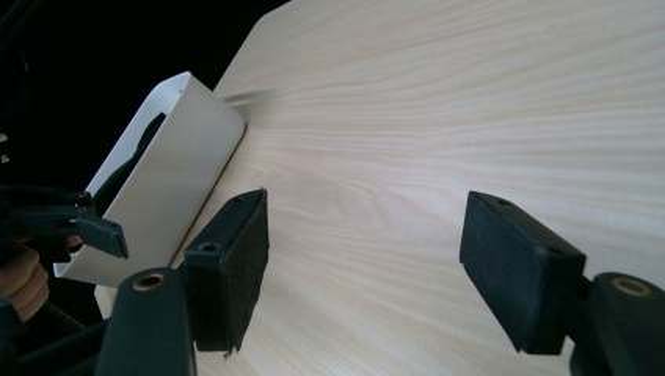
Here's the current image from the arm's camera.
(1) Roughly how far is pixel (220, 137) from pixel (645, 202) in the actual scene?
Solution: roughly 0.404 meters
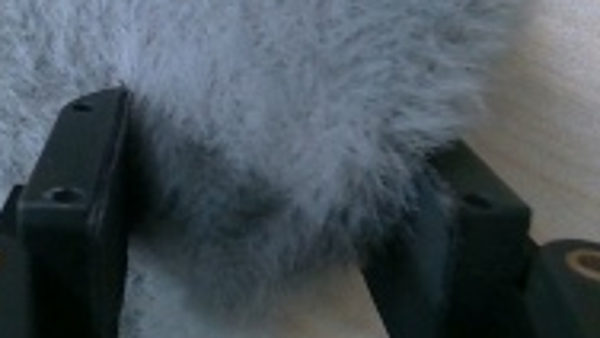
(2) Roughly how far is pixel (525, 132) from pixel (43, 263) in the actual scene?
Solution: roughly 0.091 meters
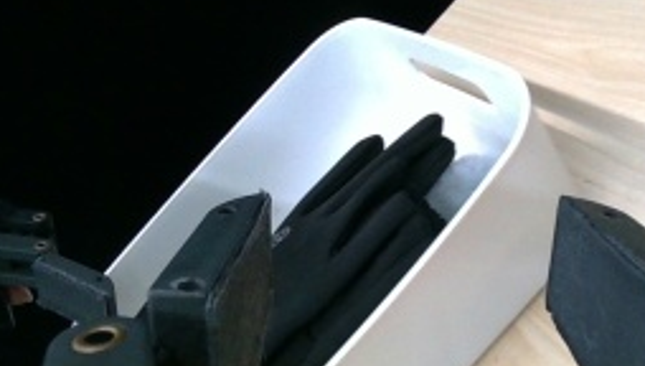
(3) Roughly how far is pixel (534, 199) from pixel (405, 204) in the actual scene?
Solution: roughly 0.054 meters
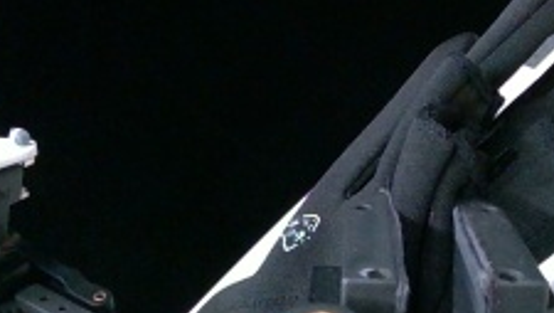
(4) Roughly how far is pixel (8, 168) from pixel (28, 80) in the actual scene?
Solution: roughly 0.648 meters
